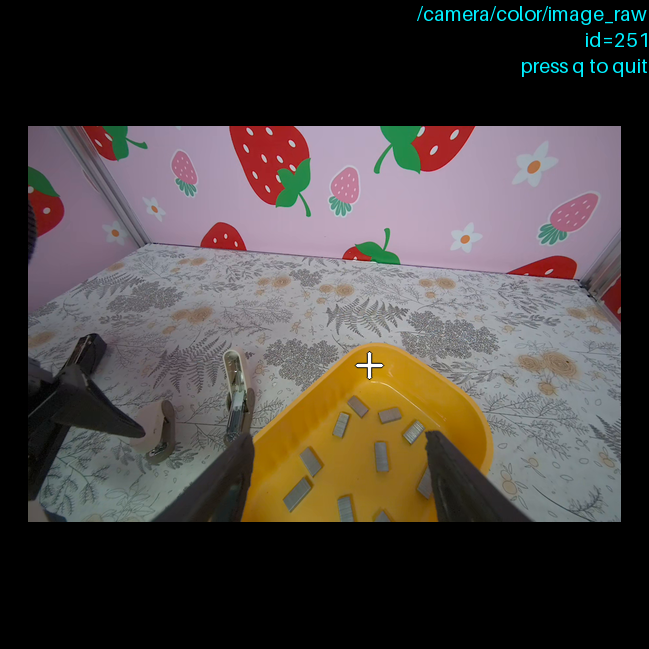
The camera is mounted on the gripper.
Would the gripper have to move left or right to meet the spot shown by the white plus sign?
Right
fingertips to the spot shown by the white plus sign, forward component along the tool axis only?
17.8 centimeters
